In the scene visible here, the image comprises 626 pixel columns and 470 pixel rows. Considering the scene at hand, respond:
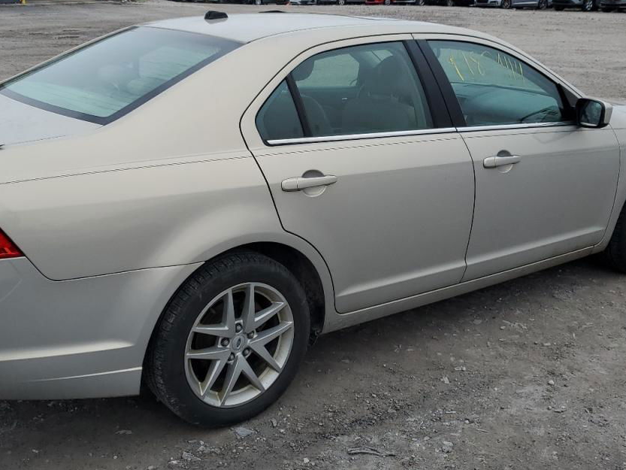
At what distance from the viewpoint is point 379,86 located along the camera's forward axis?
11.9 ft

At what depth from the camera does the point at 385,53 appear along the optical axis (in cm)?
366

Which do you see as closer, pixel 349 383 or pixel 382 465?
pixel 382 465

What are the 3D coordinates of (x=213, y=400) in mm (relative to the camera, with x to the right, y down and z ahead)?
(-403, 663, 3076)

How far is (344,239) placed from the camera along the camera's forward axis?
130 inches

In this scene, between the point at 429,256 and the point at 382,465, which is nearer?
the point at 382,465

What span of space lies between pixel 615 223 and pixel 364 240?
2.03m

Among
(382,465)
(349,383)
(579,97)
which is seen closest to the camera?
(382,465)

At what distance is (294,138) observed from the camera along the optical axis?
10.4 feet

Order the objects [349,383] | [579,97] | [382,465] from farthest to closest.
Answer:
[579,97] → [349,383] → [382,465]

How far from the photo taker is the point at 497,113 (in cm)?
401

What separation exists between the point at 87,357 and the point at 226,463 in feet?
2.29

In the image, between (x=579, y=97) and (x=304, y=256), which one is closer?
(x=304, y=256)

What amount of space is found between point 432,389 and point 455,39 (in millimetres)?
1762

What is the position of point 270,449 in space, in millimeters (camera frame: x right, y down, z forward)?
(-172, 851, 3065)

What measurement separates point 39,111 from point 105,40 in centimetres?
89

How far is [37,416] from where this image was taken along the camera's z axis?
3.18 meters

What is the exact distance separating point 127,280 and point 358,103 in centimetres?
144

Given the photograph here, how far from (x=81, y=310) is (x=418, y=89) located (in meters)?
1.95

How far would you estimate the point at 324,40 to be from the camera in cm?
342

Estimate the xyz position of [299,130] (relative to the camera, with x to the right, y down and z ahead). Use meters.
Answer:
(-0.06, -0.44, 3.21)

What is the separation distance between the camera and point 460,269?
3831mm

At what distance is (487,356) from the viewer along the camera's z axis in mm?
3868
